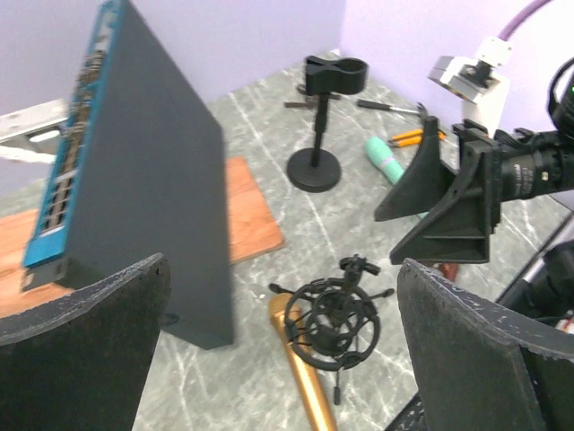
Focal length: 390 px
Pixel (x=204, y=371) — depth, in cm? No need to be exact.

about 54 cm

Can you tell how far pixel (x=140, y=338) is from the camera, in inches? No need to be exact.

about 5 in

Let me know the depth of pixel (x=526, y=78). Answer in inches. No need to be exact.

about 28 in

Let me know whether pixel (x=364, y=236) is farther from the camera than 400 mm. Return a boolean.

true

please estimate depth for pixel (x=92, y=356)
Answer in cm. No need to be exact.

about 9 cm

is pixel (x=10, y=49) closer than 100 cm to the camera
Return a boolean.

true

